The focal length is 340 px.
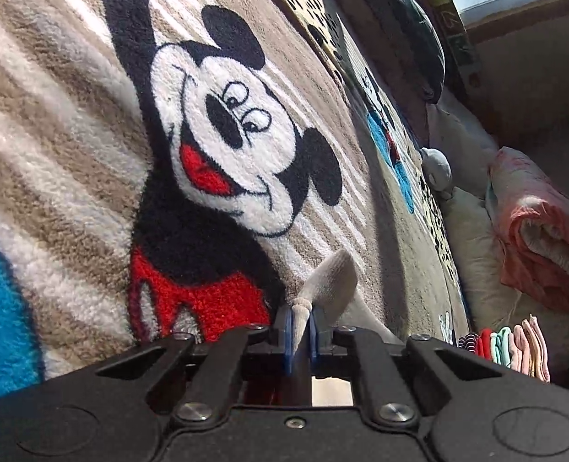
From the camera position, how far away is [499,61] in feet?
4.19

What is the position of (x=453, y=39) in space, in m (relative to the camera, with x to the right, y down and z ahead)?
(0.748, -0.863, 1.220)

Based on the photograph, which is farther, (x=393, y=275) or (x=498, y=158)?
(x=498, y=158)

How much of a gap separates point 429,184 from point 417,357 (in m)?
0.94

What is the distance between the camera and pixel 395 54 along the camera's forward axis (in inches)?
36.47

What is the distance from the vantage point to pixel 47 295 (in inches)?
2.65

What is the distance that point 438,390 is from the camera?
0.07 metres

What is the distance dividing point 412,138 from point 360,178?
0.80 m

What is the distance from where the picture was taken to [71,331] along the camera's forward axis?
0.07m

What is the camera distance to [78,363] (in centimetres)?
6.8

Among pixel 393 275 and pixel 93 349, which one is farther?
pixel 393 275

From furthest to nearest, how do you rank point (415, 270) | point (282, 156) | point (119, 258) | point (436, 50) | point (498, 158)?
point (498, 158) → point (436, 50) → point (415, 270) → point (282, 156) → point (119, 258)

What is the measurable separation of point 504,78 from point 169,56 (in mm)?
1808

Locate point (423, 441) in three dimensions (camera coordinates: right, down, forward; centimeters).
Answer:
(2.6, 4.0, 5.1)

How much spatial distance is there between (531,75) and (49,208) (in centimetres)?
196.0

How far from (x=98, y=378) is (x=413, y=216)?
0.54m

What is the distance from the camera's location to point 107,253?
8.6 centimetres

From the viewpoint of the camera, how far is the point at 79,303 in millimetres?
75

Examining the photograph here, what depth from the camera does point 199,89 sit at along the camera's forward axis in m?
0.15

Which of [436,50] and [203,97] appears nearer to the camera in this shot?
[203,97]

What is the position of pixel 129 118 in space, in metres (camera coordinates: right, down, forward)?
(-0.055, -0.039, 0.107)

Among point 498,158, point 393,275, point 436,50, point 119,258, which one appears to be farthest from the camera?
point 498,158

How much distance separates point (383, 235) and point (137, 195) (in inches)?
10.11
